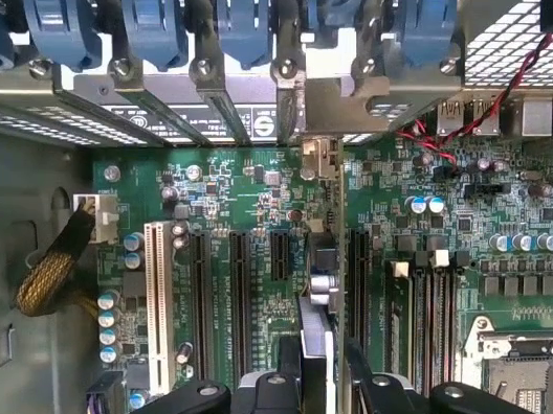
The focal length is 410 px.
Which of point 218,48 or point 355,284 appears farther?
point 355,284

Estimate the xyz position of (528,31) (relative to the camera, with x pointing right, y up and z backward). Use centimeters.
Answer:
(6.8, 4.7, -11.0)

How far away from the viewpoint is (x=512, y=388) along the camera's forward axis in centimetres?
21.3

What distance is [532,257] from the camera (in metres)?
0.21

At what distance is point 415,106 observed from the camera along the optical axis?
12.1 centimetres

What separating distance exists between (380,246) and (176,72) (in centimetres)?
14.6

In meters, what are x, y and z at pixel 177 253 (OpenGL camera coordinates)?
(-0.051, -0.024, -0.213)

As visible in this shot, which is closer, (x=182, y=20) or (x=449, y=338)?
(x=182, y=20)

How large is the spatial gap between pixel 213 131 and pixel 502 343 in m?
0.18

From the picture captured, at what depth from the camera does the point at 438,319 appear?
8.36 inches

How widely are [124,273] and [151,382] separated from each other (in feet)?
0.18

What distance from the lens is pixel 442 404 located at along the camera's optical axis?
0.308 feet

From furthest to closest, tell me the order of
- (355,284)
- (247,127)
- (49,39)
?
(355,284) → (247,127) → (49,39)

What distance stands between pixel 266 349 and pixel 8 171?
0.469 ft

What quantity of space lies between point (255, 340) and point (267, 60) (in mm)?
157

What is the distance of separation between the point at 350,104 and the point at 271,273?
0.394 ft

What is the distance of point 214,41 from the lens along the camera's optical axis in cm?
10.0

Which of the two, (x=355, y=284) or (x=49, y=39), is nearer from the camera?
(x=49, y=39)

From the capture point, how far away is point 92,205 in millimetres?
190

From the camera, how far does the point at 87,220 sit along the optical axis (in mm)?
169

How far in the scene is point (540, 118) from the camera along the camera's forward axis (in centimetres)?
18.5

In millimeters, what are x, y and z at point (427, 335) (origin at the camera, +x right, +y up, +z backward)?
(80, -68, -212)

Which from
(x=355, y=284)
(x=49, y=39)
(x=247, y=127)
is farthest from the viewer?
(x=355, y=284)
